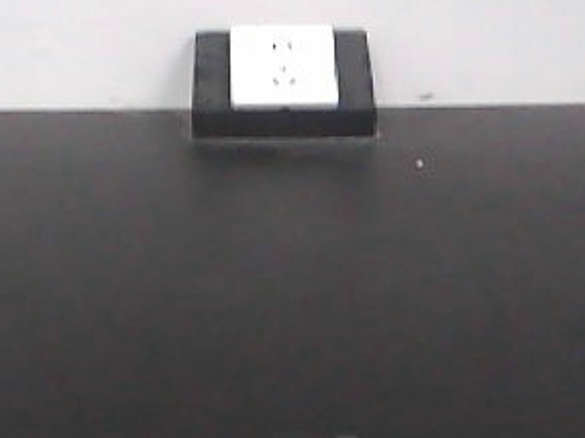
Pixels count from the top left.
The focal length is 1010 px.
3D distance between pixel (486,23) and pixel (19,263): 46.9 centimeters.
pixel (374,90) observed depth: 81.0 centimeters.
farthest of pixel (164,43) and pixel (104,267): Pixel (164,43).
